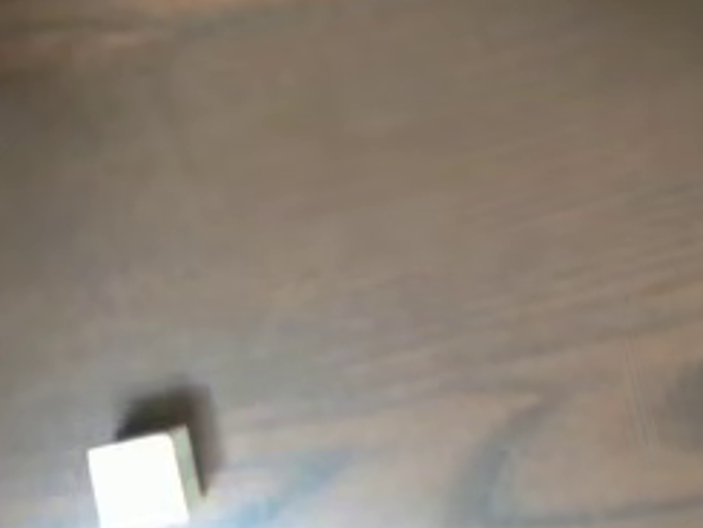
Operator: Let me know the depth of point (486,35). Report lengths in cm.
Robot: 37.3 centimetres
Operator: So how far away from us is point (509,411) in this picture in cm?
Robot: 36.5 centimetres
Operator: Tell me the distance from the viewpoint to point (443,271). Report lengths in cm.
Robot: 37.0 centimetres
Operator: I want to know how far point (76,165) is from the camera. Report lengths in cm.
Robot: 38.1 centimetres
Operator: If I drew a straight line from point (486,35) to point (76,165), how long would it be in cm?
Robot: 17.3 centimetres
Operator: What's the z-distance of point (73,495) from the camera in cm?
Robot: 37.4 centimetres
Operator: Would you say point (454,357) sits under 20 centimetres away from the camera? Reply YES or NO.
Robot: NO
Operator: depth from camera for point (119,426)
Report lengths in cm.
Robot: 37.5 centimetres
